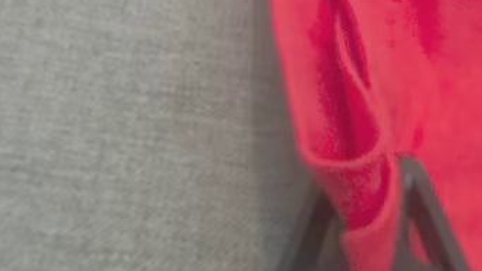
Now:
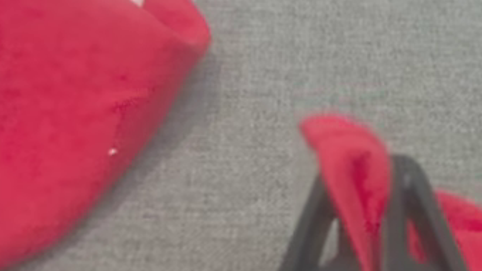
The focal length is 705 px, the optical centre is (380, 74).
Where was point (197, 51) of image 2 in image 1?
out of view
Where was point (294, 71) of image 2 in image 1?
out of view
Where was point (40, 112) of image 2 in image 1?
out of view
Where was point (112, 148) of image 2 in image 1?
out of view
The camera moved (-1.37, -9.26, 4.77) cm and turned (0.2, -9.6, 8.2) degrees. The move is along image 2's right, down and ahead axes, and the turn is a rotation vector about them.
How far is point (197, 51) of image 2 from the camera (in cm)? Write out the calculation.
Match in image 1: out of view, so can't triangulate
Depth ≈ 14.2 cm
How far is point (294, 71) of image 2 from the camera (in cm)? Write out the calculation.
Match in image 1: out of view, so can't triangulate
Depth ≈ 16.3 cm
